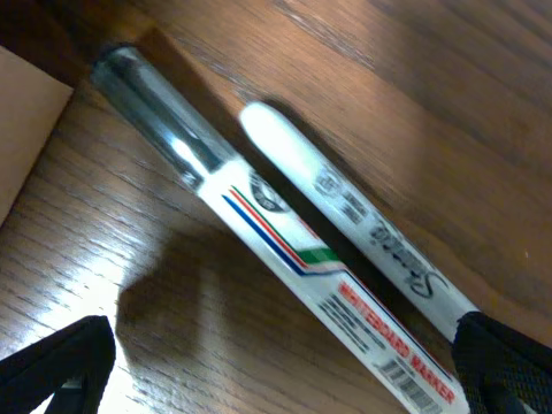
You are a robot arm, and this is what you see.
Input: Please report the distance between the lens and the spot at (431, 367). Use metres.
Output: 0.098 metres.
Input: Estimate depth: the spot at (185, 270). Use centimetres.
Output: 10.6 centimetres.
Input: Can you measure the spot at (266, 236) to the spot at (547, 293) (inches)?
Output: 3.6 inches.
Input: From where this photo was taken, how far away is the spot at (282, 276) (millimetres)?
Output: 95 millimetres.
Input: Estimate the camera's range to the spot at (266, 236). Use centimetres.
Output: 9.1 centimetres.
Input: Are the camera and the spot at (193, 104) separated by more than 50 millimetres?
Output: Yes.
